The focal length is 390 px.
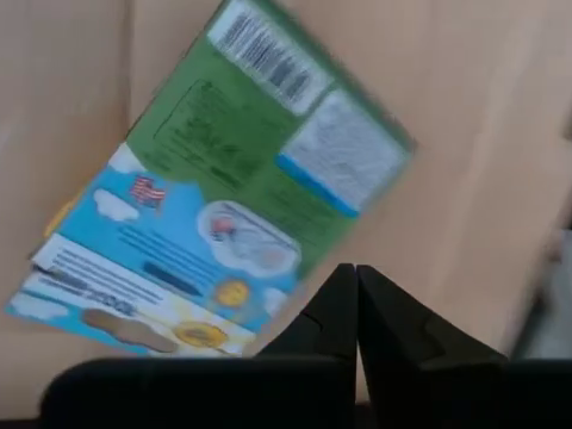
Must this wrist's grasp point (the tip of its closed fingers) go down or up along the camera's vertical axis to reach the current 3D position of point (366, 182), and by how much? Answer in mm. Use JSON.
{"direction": "up", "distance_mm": 31}

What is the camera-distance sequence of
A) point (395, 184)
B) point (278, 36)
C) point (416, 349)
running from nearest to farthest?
point (416, 349), point (278, 36), point (395, 184)

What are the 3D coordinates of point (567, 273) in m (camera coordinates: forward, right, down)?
(0.182, 0.143, 0.030)

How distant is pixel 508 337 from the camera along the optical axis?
209 millimetres

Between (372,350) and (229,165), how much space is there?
6.6 cm

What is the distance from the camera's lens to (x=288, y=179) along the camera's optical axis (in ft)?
0.40

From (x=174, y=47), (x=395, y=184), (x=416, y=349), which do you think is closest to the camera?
(x=416, y=349)

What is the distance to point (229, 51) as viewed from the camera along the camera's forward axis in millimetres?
105

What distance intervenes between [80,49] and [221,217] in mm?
66

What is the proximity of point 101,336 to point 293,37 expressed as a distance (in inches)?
4.50

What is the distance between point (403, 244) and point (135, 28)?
5.17 inches

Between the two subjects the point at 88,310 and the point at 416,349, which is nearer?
the point at 416,349

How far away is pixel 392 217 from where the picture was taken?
165mm

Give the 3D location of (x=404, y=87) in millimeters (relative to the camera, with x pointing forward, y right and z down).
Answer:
(144, 45, -48)

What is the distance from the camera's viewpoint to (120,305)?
12.8 centimetres

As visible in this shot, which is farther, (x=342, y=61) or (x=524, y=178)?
(x=524, y=178)

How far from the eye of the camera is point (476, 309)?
0.644 ft

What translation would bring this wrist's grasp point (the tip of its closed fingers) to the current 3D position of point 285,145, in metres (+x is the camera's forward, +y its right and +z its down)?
(0.008, -0.020, -0.041)

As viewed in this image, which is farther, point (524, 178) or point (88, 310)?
point (524, 178)

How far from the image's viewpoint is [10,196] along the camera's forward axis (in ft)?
0.44

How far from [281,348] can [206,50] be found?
7.9 centimetres

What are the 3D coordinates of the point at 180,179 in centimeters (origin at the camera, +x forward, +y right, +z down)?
(11.5, -3.0, -1.0)

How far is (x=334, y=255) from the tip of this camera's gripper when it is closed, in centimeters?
5.8

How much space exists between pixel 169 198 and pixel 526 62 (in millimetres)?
147

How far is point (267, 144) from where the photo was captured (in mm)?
116

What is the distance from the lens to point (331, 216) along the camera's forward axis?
129mm

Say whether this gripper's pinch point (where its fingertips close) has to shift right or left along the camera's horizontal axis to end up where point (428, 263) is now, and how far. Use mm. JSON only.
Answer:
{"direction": "right", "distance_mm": 48}
